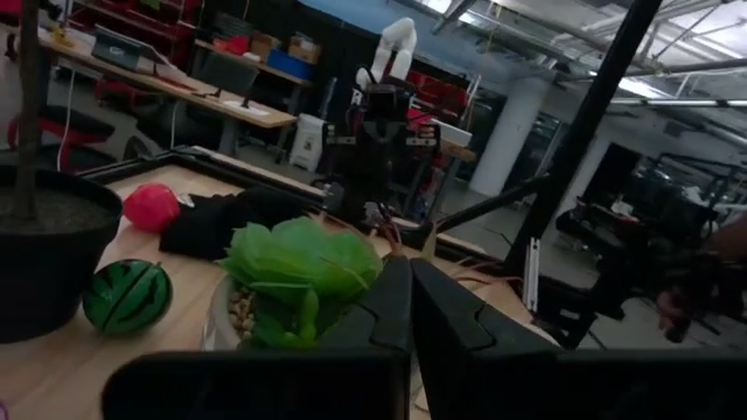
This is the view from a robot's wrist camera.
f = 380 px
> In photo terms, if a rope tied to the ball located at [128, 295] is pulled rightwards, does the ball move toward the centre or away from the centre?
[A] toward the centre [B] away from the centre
A
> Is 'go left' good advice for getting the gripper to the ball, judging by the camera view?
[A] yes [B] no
A
